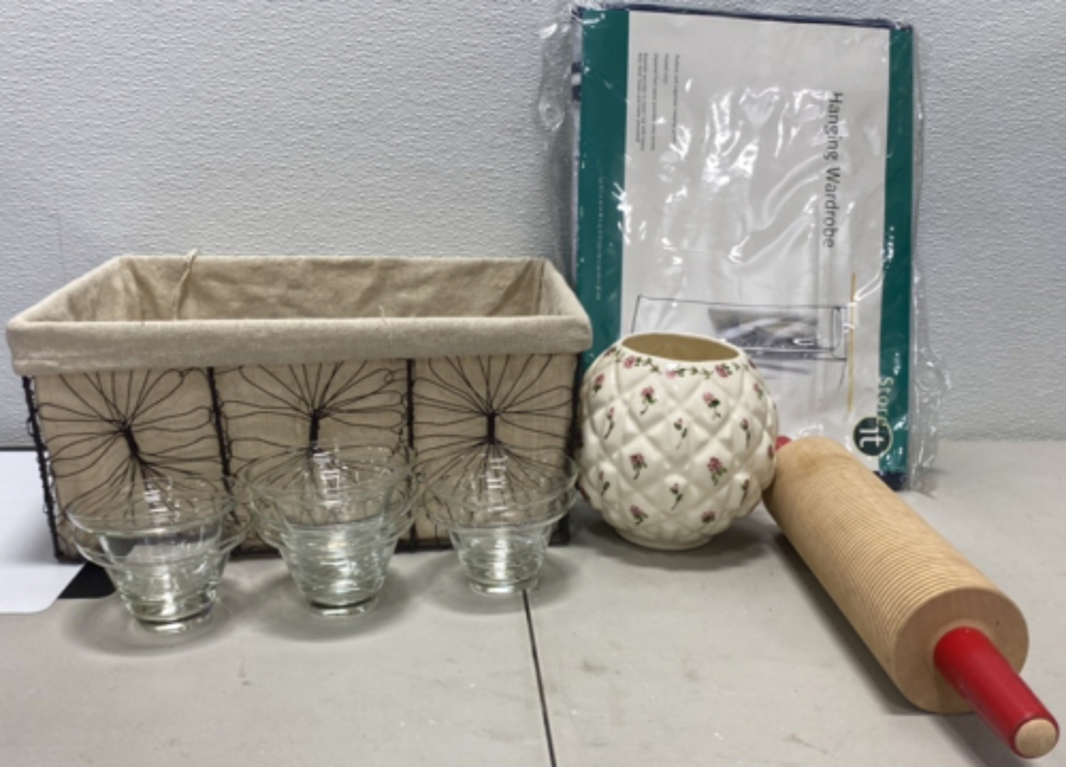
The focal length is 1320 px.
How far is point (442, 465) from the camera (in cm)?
83.7
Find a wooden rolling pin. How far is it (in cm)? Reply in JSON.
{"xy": [907, 595], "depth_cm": 70.4}
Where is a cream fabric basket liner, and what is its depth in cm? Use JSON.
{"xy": [295, 363], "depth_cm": 79.5}
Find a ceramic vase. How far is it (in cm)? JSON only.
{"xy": [674, 437], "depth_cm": 80.6}
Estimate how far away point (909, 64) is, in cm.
97.0
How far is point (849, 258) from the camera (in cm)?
98.3
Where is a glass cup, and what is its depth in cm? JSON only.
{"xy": [160, 546], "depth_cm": 78.4}
